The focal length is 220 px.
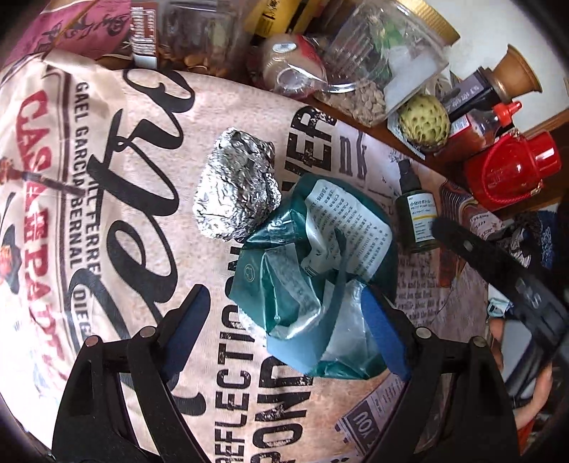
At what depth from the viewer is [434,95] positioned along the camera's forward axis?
272 millimetres

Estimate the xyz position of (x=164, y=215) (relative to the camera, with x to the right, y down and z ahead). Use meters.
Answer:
(-0.079, -0.009, 0.127)

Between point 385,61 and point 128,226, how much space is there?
1.046ft

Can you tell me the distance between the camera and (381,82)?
207 millimetres

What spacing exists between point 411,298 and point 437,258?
0.069m

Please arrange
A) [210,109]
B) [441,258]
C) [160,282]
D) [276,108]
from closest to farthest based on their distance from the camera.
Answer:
[160,282], [210,109], [276,108], [441,258]

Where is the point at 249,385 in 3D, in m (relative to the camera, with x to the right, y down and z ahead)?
(-0.024, 0.105, 0.119)

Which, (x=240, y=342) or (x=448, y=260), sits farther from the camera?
(x=448, y=260)

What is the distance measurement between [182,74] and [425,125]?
0.247 meters

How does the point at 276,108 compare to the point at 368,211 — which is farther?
the point at 276,108

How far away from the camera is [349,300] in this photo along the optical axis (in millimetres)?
106

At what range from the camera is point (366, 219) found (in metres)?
0.128

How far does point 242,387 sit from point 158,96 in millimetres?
211

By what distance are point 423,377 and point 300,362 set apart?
0.196ft

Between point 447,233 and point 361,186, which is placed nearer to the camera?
point 447,233

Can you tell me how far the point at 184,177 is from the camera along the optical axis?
13.6cm

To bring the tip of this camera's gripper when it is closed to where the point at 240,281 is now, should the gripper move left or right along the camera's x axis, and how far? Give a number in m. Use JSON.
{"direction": "left", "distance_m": 0.025}

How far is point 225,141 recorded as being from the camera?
0.102 meters

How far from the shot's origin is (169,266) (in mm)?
122

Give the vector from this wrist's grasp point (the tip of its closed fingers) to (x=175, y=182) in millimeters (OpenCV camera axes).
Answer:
(-74, -66, 3)

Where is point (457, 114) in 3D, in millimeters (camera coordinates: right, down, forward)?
(251, -167, 210)

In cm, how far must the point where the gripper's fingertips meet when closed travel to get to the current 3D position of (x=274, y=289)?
3.4

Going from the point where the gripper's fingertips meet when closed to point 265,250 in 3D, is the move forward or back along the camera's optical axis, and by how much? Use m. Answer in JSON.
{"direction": "back", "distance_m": 0.023}

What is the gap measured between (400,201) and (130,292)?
0.731ft

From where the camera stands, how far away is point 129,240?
11.5cm

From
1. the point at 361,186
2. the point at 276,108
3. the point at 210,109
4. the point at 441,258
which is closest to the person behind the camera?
the point at 210,109

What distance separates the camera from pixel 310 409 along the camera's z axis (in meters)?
0.126
